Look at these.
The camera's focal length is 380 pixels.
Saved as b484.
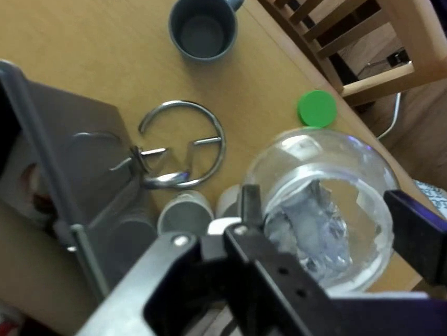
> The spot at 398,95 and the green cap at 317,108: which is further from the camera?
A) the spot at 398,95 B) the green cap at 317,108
A
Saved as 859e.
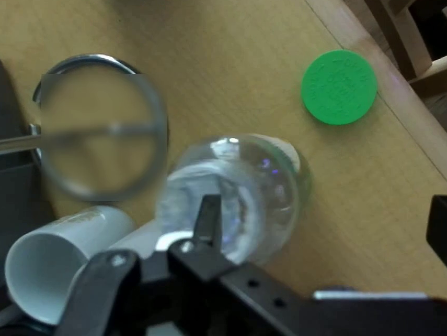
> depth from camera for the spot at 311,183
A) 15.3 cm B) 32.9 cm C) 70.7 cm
B
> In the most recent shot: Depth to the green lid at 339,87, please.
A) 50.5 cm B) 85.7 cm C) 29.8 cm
C
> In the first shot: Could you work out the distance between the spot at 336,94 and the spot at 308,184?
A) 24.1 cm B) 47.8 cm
B
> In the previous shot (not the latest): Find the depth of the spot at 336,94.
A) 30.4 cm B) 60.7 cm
B
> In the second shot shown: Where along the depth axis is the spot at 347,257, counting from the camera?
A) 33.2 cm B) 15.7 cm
A
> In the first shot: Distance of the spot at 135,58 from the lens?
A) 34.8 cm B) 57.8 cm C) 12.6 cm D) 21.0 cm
B
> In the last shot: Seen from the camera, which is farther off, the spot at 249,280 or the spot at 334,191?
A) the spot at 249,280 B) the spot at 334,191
B
